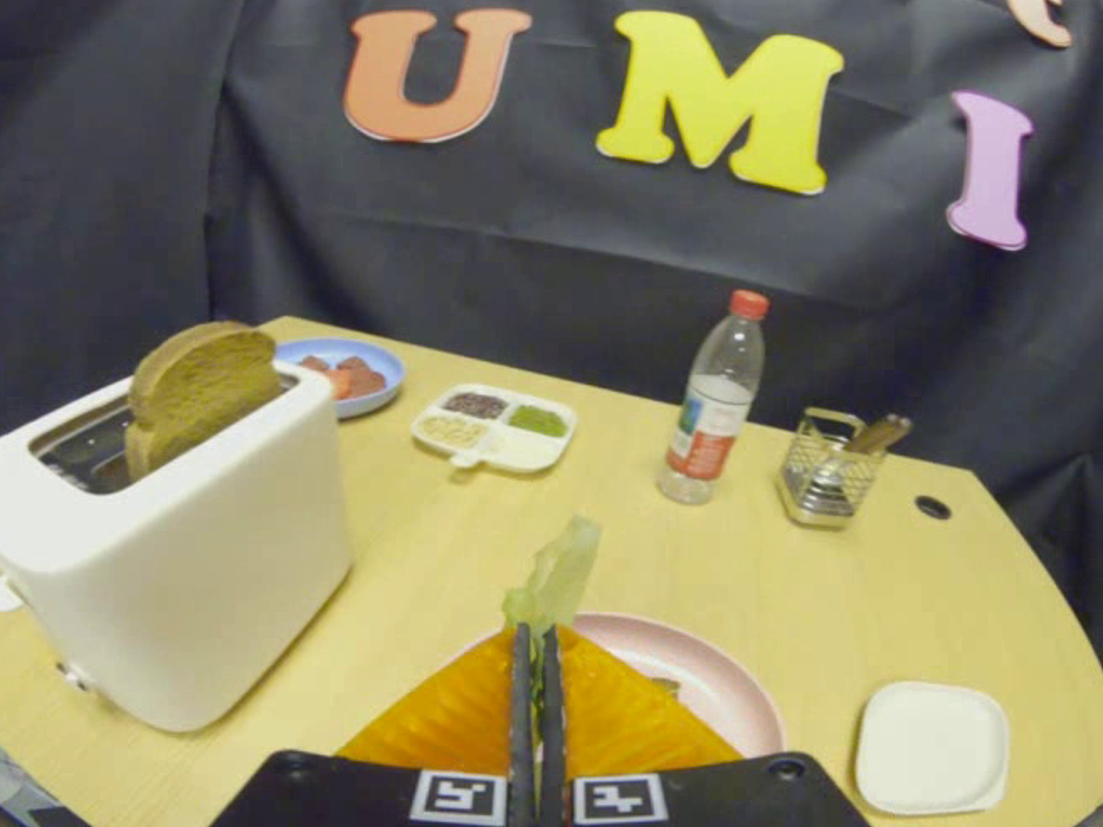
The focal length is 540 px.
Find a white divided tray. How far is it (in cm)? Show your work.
Pixel: (473, 439)
Edges: (418, 415), (565, 444)
Apparent size = sqrt((565 - 418)**2 + (444 - 415)**2) = 150 px
Real size ~ 15.9 cm
Depth = focal length * real size / apparent size = 540 * 15.9 / 150 = 57.2 cm
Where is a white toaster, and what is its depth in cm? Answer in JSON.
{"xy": [175, 570], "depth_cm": 16.9}
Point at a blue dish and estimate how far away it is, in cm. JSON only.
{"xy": [323, 347], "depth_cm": 67.7}
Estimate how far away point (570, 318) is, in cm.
85.6
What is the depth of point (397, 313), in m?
0.881
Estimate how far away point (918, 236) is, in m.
0.701
